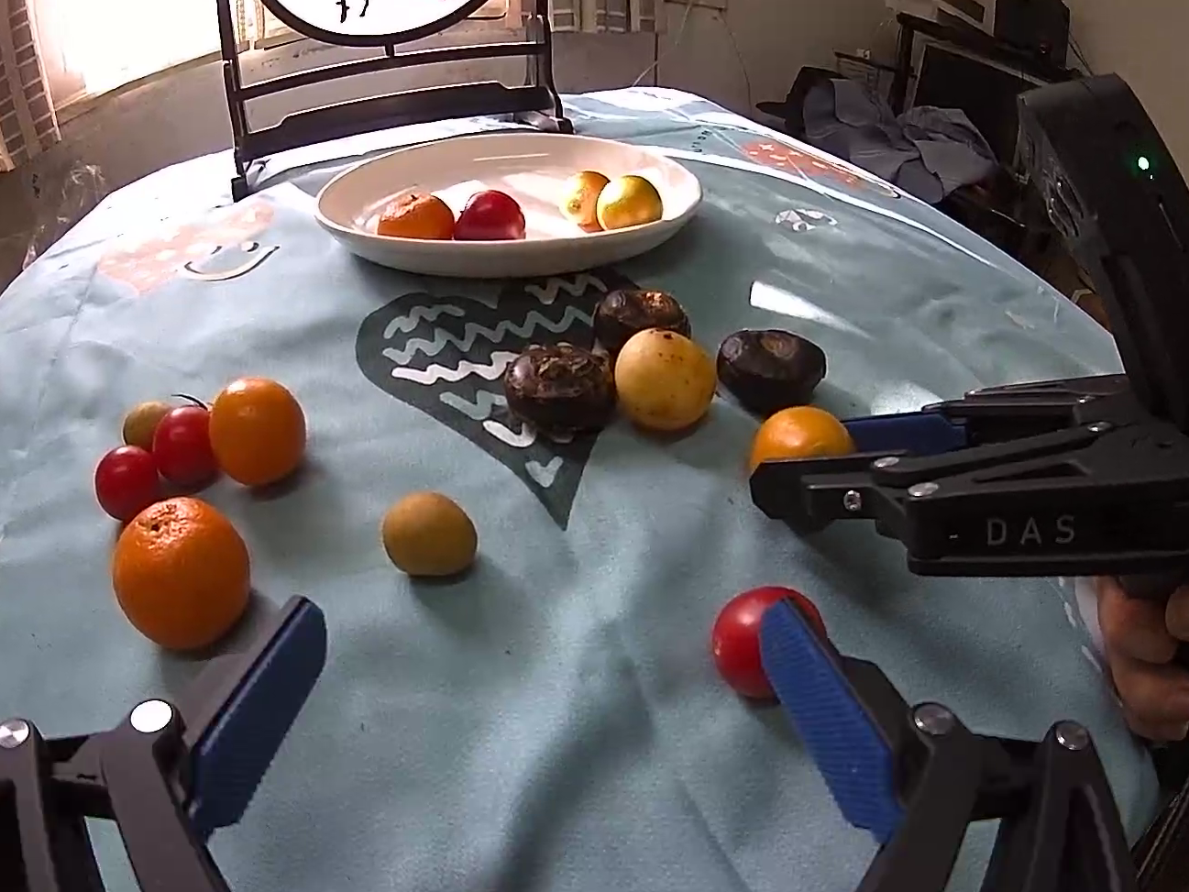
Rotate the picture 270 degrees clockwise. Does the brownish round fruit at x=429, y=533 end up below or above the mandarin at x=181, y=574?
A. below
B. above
B.
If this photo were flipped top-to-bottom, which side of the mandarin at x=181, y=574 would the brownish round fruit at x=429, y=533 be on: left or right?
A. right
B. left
A.
